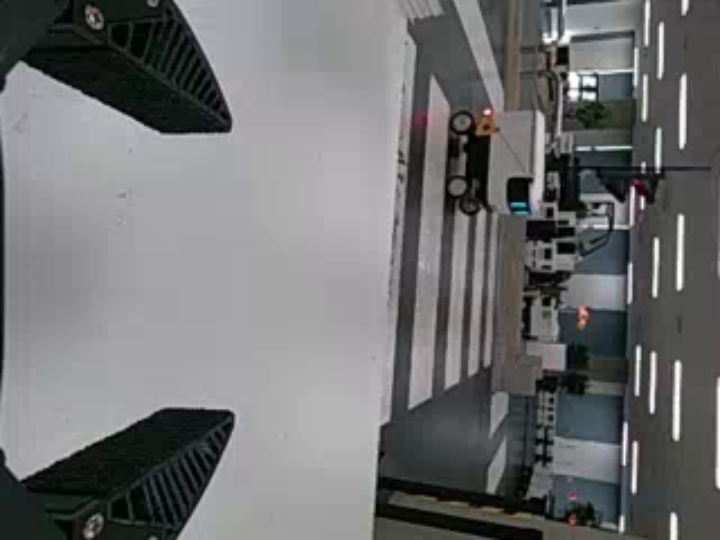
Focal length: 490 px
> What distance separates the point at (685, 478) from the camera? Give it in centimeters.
Approximately 640.6 centimeters.
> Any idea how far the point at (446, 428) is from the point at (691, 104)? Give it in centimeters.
It's about 657.2 centimeters.
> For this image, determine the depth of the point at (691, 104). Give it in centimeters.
I'd estimate 700.6 centimeters.
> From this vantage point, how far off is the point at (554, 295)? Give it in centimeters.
Close to 907.1 centimeters.
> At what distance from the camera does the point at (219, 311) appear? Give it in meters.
0.333 meters or so.
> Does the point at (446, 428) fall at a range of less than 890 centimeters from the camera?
Yep.
